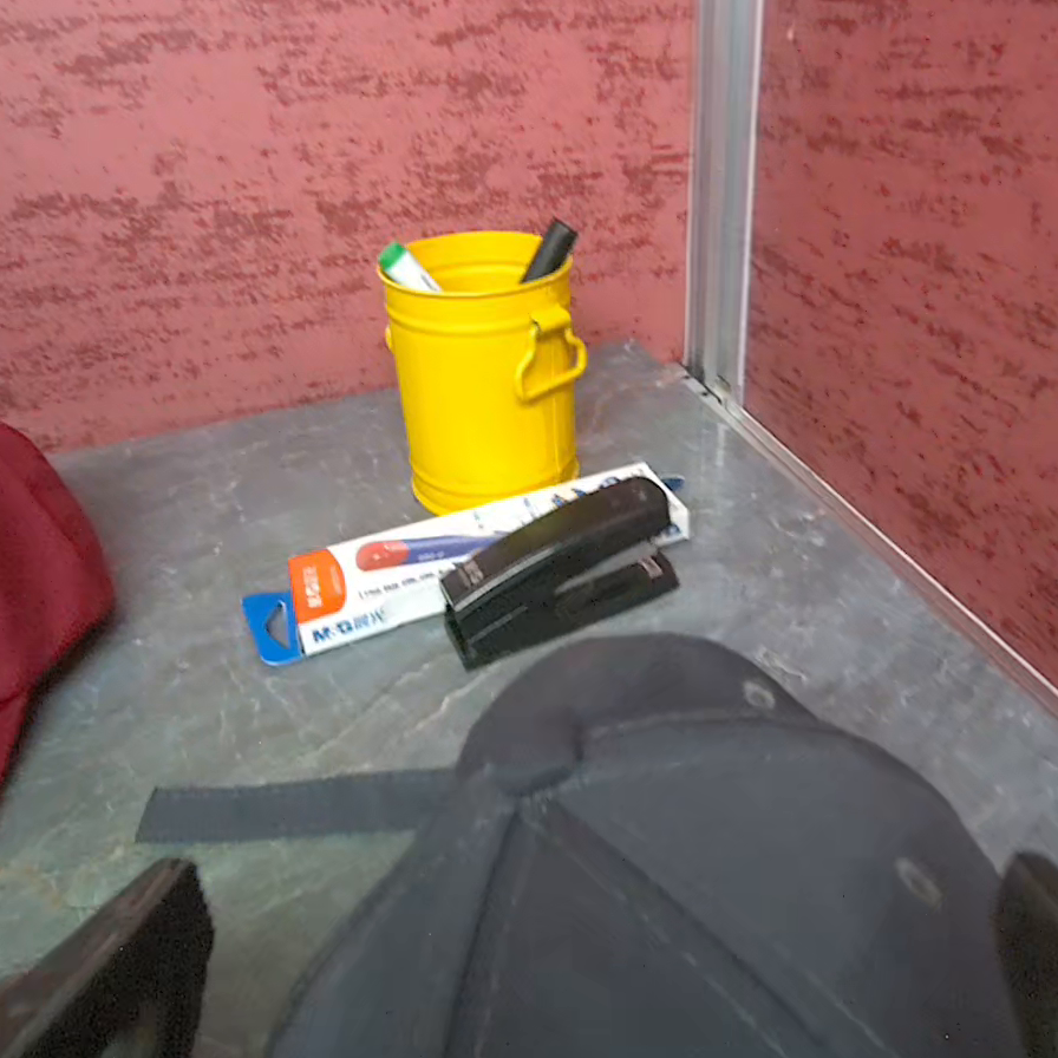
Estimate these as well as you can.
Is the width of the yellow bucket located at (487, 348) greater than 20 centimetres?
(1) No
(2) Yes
1
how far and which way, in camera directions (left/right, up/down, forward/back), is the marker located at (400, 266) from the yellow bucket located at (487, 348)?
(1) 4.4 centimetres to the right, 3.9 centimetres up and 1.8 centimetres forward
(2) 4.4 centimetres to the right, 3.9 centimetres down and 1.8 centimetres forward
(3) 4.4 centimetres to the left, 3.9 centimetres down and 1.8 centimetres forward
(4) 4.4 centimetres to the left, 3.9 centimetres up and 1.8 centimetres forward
4
